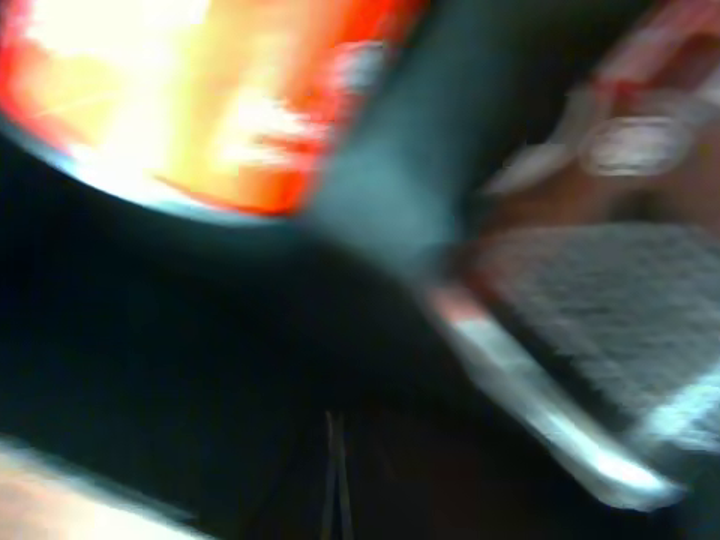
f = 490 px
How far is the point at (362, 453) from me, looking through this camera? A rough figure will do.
7 cm.
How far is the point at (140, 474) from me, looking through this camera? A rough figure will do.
9 cm.
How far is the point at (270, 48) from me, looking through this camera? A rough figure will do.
7 cm.
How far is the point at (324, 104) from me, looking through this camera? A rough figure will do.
8 cm.
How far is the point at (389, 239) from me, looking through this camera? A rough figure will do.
15 cm.
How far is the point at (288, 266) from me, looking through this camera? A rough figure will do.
15 cm.
